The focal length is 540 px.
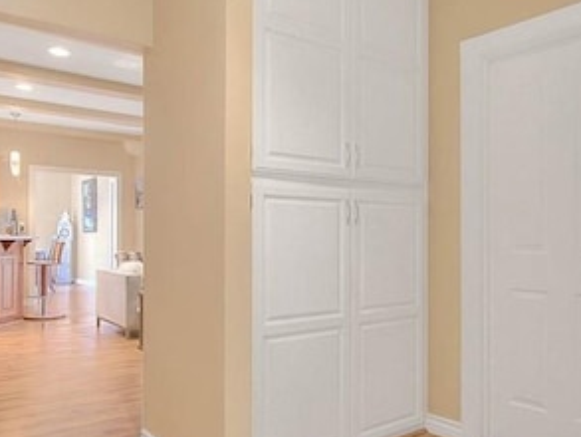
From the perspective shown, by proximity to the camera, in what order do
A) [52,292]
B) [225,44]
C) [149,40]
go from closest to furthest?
[225,44] < [149,40] < [52,292]

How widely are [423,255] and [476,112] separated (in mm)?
900

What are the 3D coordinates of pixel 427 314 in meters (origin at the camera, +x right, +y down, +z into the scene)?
(0.84, 0.58, 3.30)

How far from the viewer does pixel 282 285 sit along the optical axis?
8.63 ft

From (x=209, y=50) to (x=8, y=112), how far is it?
21.0 feet

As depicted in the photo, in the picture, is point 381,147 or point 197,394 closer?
point 197,394

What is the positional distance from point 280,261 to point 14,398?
2633 millimetres

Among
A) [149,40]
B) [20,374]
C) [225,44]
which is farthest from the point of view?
[20,374]

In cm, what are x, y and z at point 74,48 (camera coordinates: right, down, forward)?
(-196, -156, 497)

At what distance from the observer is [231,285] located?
2.36m

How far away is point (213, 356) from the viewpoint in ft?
8.04

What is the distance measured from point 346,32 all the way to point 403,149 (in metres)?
0.76

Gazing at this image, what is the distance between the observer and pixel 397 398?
3.16m

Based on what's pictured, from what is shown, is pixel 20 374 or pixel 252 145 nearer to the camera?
pixel 252 145

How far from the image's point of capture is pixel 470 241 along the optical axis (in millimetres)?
3076

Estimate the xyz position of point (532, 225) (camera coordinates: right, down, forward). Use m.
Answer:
(1.30, 0.03, 2.87)

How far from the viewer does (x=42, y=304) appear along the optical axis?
305 inches

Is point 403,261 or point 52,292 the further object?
point 52,292

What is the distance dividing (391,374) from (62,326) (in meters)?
5.11

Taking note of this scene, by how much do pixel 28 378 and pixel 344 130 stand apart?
3.44 meters

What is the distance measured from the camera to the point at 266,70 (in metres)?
2.55

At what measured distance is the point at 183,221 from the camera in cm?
268

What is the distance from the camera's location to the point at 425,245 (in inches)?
130
